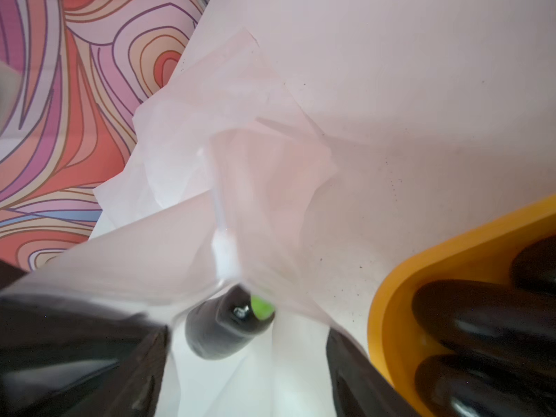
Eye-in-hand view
What does the arm have to do, in the gripper's frame, to bring its fingertips to the yellow plastic tray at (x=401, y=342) in millimeters? A rough figure will do. Use a full sentence.
=> In the tool frame, the yellow plastic tray is offset from the fingertips by 107 mm to the right, 63 mm down and 45 mm forward.
Can you see if the dark purple eggplant at (x=521, y=330) is left of the fingertips? Return a boolean.
=> false
How far forward, along the gripper's axis, is the dark purple eggplant at (x=521, y=330) from the tips of the jaws in millimeters? A rough figure will do. Use a full sentence.
=> Only counting the approach direction, the dark purple eggplant at (x=521, y=330) is forward of the fingertip plane by 17 mm.
